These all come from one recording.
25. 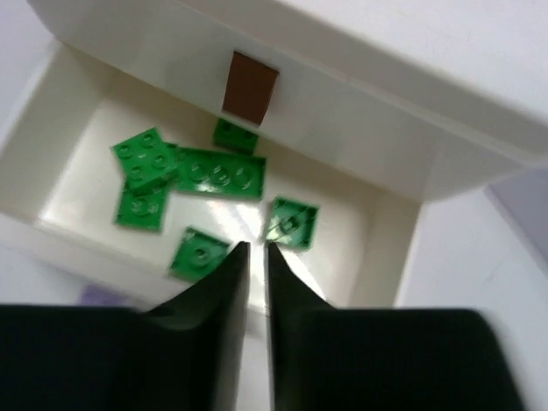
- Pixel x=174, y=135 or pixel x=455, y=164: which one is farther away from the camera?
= pixel x=174, y=135
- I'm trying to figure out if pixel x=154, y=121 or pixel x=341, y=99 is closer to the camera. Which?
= pixel x=341, y=99
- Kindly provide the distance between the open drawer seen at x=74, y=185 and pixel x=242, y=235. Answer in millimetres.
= 124
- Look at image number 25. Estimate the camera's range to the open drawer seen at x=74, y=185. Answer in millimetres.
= 242
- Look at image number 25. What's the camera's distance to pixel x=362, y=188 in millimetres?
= 278
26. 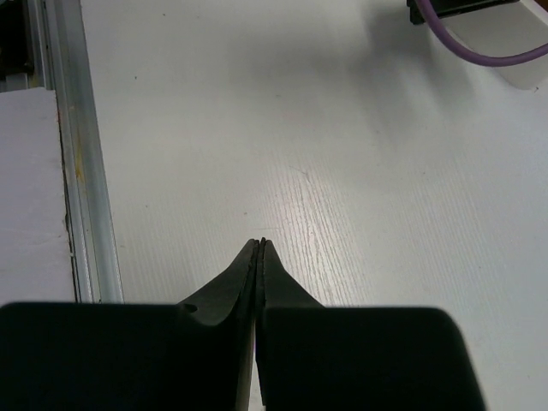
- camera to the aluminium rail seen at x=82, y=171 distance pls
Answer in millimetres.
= 354
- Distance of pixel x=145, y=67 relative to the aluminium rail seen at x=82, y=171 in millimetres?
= 139
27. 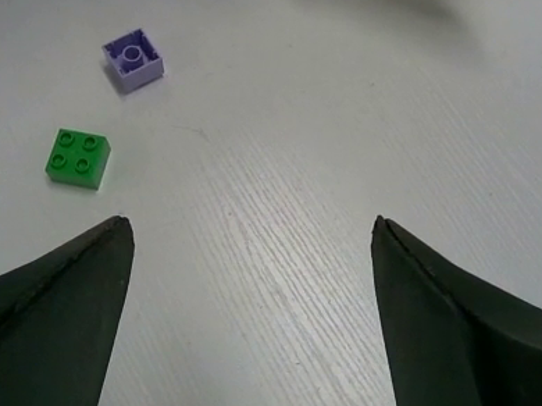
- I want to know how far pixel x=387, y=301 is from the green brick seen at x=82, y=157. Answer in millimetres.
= 270
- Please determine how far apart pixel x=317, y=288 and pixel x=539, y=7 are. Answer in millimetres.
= 311
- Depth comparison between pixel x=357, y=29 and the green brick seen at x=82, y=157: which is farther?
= pixel x=357, y=29
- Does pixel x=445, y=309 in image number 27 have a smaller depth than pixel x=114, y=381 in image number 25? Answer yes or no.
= No.
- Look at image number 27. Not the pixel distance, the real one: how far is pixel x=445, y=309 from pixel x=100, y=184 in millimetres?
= 315
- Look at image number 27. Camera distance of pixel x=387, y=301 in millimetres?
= 136
